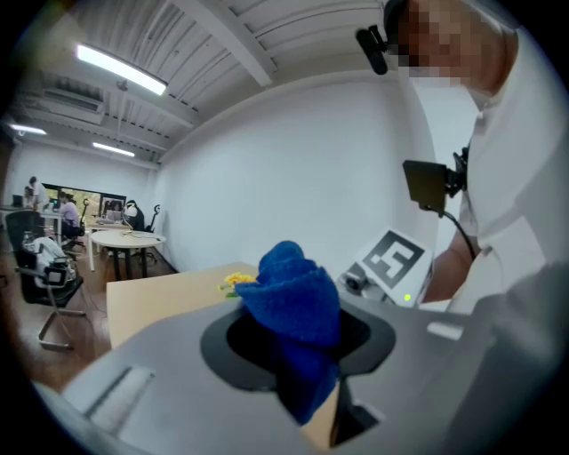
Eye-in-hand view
When the cloth @ (293, 307) and the point at (339, 138) are compared by camera distance, the farther is the point at (339, 138).
Seen from the camera, of the point at (324, 328) and the point at (249, 196) the further one is the point at (249, 196).
Comparing the point at (239, 182) and the point at (342, 143), the smaller distance from the camera belongs to the point at (342, 143).
The segment joining the cloth @ (293, 307) and the point at (342, 143) has a length of 42 inches.
